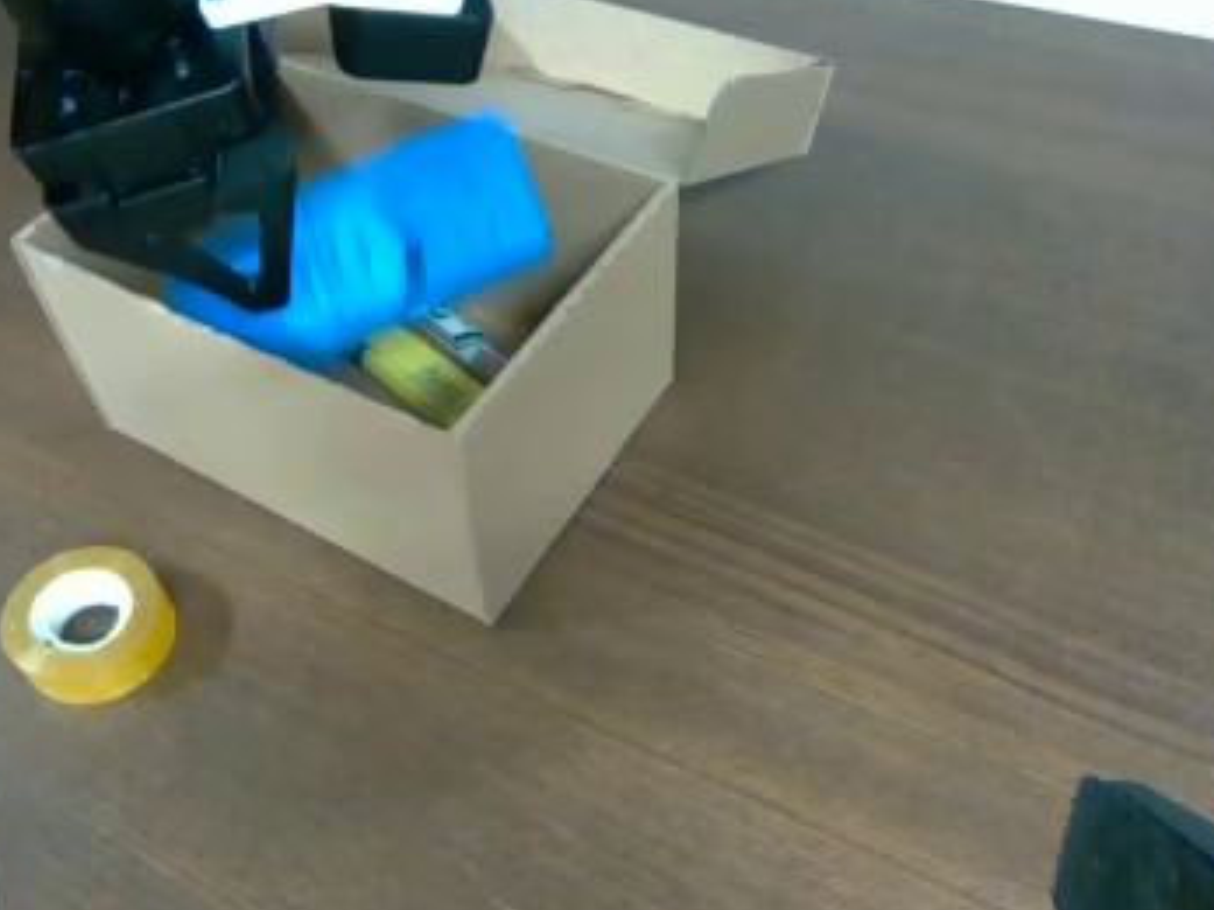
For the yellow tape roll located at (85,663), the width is 5.3 centimetres.
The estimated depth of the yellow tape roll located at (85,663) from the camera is 38.1 centimetres.
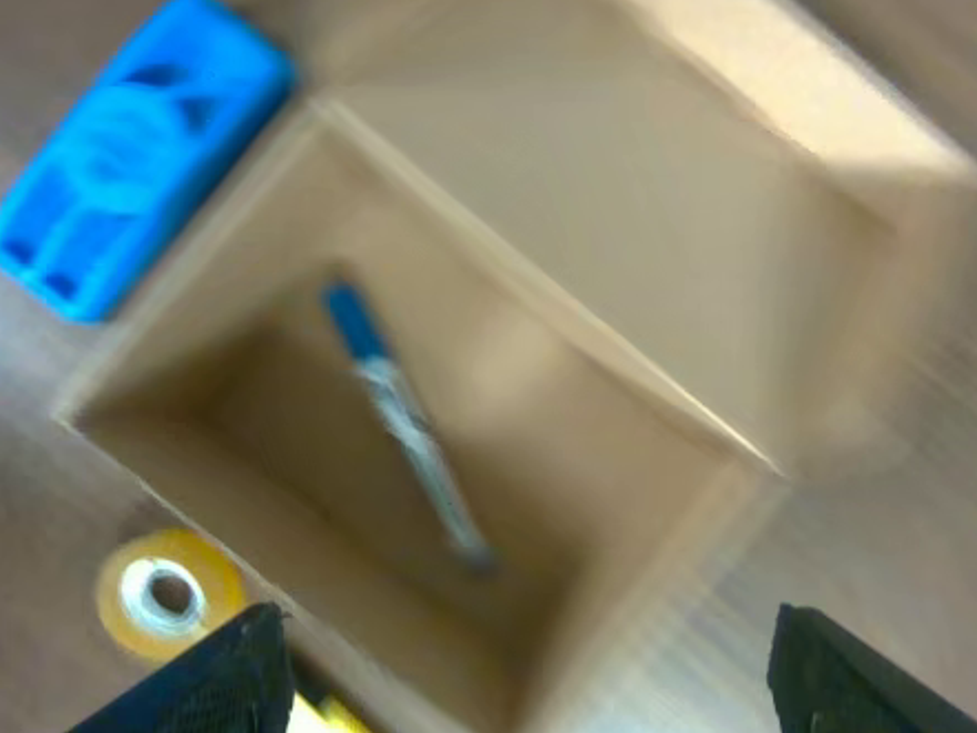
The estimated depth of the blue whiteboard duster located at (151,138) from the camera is 30.4 centimetres.
